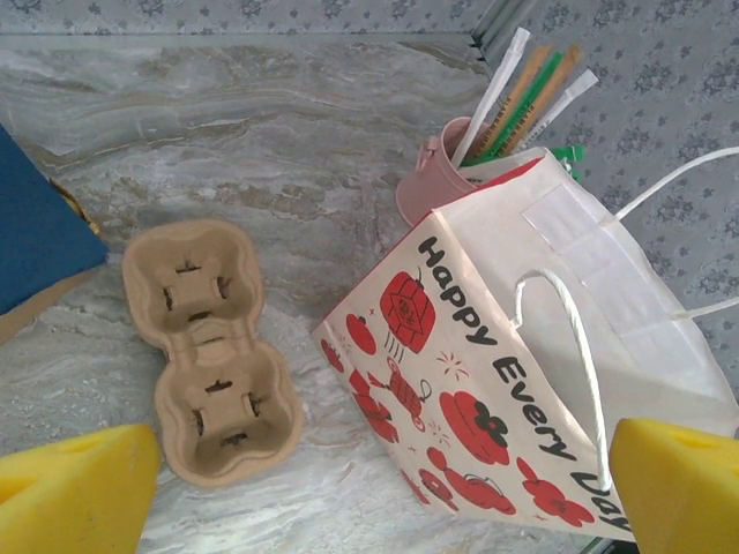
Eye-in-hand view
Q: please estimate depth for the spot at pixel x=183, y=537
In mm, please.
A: 357 millimetres.
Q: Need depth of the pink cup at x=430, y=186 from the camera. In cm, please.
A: 50.3 centimetres.
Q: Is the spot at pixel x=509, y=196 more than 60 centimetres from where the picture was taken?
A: No.
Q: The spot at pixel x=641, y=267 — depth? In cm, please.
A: 29.2 centimetres.
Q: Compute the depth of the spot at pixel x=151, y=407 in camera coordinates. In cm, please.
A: 38.1 centimetres.
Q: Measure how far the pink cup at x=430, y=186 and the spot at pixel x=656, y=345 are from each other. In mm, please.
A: 279 millimetres.
